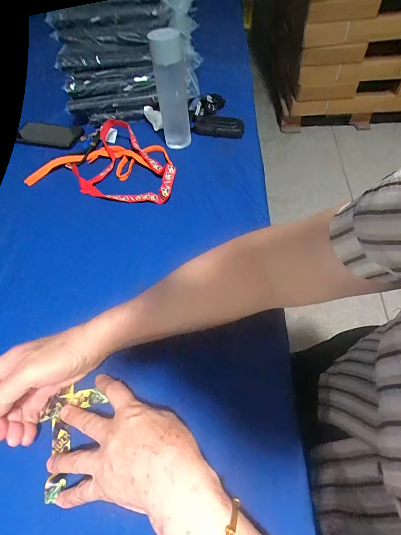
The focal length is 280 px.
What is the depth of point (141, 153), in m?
0.567
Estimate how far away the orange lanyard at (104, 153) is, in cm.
60.2
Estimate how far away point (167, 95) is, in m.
0.526
